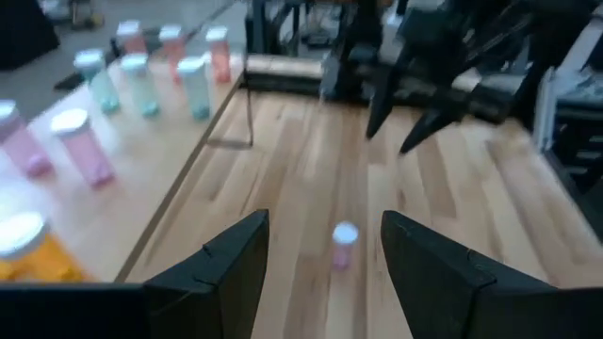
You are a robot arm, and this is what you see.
A gripper heading camera-right to come level with the orange bottle at x=36, y=260 halts here. Which error is this, overshot or stopped short? Answer: Overshot.
Suppose the arm on whichever side of the frame is closer handles the white cap at x=24, y=229. Is that the right-side arm? Answer: No.
